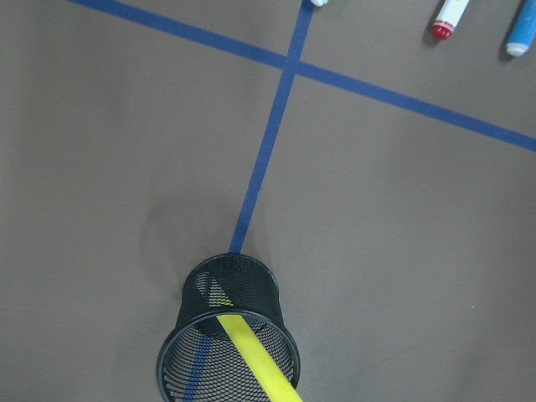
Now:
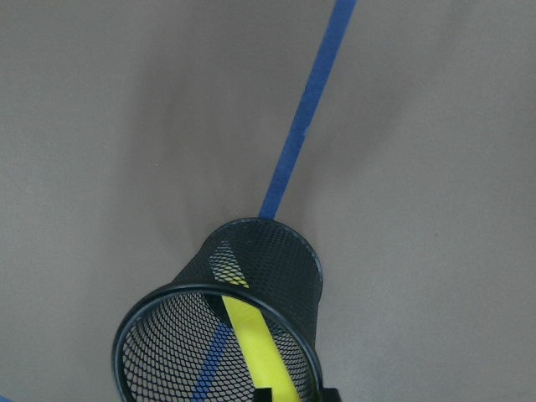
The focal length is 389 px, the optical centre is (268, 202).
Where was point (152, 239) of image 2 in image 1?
[142, 283]
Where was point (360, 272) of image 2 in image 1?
[302, 285]
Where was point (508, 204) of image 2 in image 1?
[389, 228]
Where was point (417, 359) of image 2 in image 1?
[344, 338]
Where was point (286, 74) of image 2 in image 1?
[240, 156]
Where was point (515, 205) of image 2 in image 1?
[393, 229]
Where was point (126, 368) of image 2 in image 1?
[164, 380]
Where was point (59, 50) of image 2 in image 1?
[55, 145]
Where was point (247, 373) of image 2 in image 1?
[233, 371]
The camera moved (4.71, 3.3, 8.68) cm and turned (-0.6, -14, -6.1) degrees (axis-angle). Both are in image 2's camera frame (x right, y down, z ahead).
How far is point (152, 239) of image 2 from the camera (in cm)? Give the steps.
Same point in image 1: (142, 283)
Lens distortion: small
Corrected for the turn = (142, 283) rotated by (0.6, 14, 6.1) degrees = (234, 267)
Disparity in x = 234 - 152 = 82 px
Pixels from centre = 234 - 268 = -34 px
Depth = (focal length × move right - pixels from centre × move ahead) / disparity = (389 × 4.71 - (-34) × 8.68) / 82 = (1832.19 - (-295.12)) / 82 = 2127.31 / 82 = 25.9 cm
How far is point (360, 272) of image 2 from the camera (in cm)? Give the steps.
Same point in image 1: (302, 285)
Lens distortion: small
Corrected for the turn = (302, 285) rotated by (0.6, 14, 6.1) degrees = (392, 293)
Disparity in x = 392 - 360 = 32 px
Pixels from centre = 392 - 268 = 124 px
Depth = (focal length × move right - pixels from centre × move ahead) / disparity = (389 × 4.71 - 124 × 8.68) / 32 = (1832.19 - 1076.32) / 32 = 755.87 / 32 = 23.6 cm
